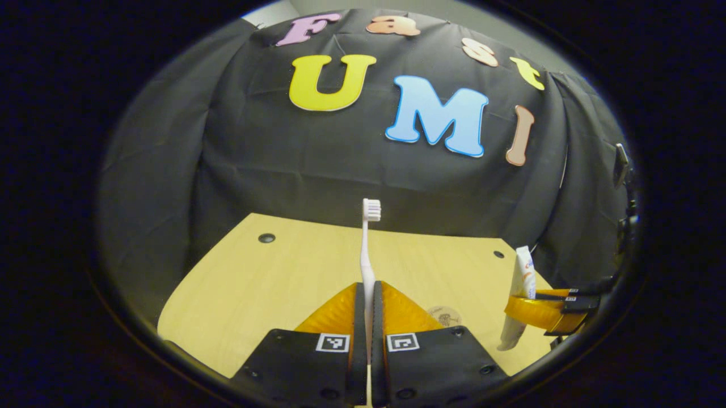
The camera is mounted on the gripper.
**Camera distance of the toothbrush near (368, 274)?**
14.7 cm

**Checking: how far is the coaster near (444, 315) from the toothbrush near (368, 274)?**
33.5 cm

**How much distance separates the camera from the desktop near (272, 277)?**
37.2 cm

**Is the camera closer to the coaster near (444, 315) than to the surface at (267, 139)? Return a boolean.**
true

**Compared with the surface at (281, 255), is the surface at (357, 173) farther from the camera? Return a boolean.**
true

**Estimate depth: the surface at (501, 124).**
53.4 cm

